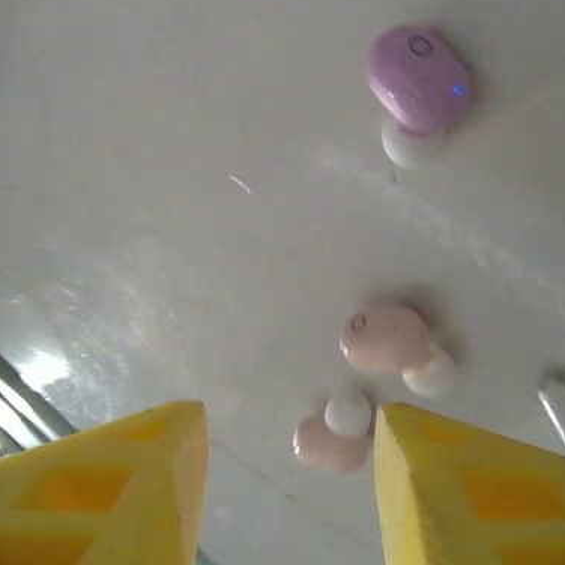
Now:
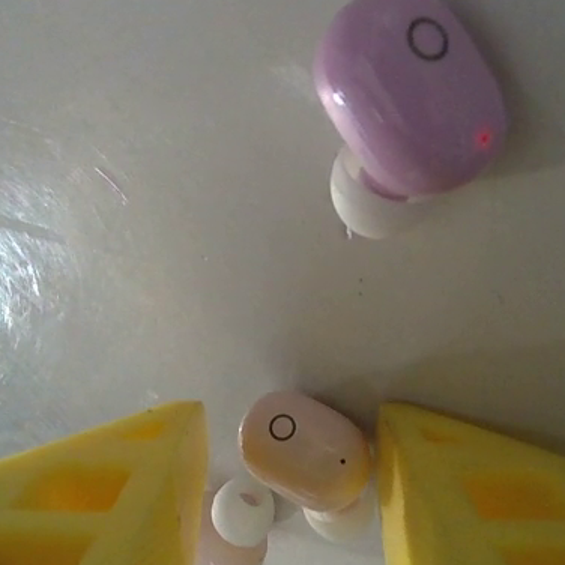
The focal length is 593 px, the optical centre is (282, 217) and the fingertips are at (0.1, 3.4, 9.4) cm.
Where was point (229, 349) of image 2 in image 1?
[327, 287]
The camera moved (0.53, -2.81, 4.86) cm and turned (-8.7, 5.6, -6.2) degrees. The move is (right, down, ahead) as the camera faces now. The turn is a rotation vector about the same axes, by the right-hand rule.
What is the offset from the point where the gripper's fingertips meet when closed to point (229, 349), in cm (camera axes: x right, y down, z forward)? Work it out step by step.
In image 1: (327, 287)
Lens distortion: small
Corrected for the turn = (327, 287) rotated by (8.7, -5.6, 6.2) degrees = (266, 198)
Parallax in y = 198 - 349 = -151 px
Pixels from centre = 198 - 217 = -19 px
Depth = (focal length × move down - pixels from centre × move ahead) / parallax = (593 × (-2.81) - (-19) × 4.86) / (-151) = (-1666.33 - (-92.34)) / (-151) = -1573.99 / (-151) = 10.4 cm
Right of the camera = (x - centre x) × depth / focal length = (229 - 282) × 10.4 / 593 = -0.9 cm
Down from the camera = (y - centre y) × depth / focal length = (349 - 217) × 10.4 / 593 = 2.3 cm
Offset = (right, down, depth) - fingertips = (-0.9, 2.3, 10.4) - (0.1, 3.4, 9.4) = (-1.0, -1.1, 1.0) cm
Between the fingers? maybe
